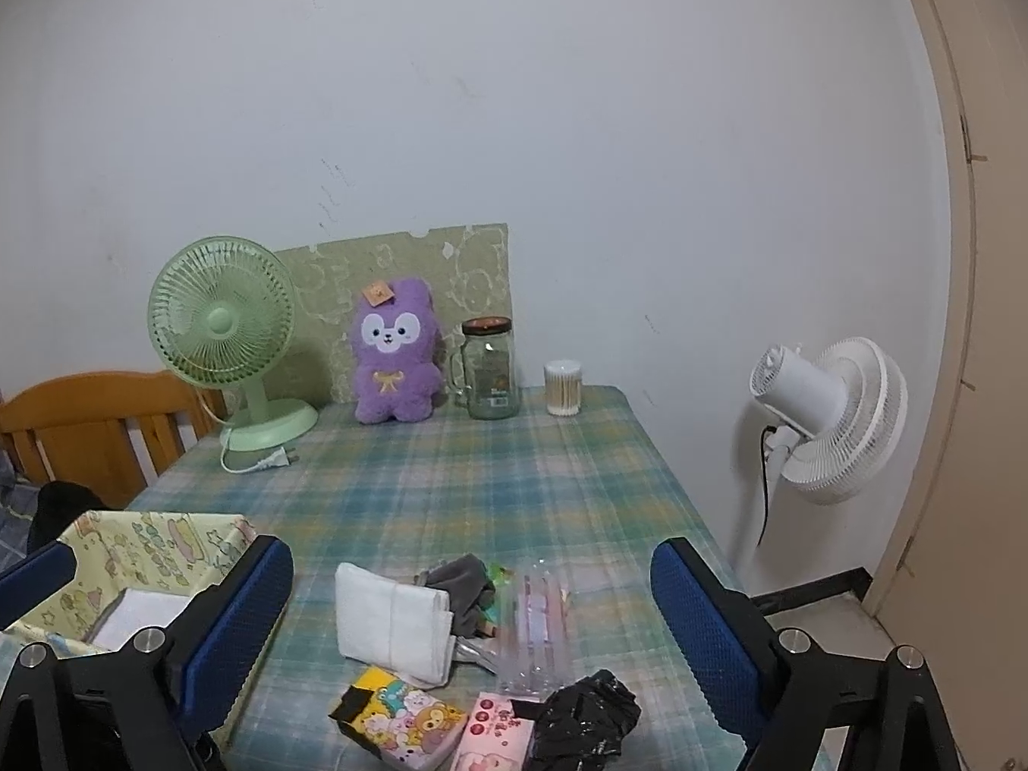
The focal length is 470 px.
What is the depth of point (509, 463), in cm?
56.4
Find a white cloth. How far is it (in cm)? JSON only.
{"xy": [392, 624], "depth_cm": 27.6}
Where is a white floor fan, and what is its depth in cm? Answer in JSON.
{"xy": [844, 401], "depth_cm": 56.1}
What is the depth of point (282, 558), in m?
0.10
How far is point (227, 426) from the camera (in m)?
0.70
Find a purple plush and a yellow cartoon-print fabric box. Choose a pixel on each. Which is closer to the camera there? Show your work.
Purple plush: pixel (392, 337), depth ≈ 68.3 cm
Yellow cartoon-print fabric box: pixel (123, 549), depth ≈ 32.7 cm
Compare the depths: 32.7 < 68.3
Answer: yellow cartoon-print fabric box
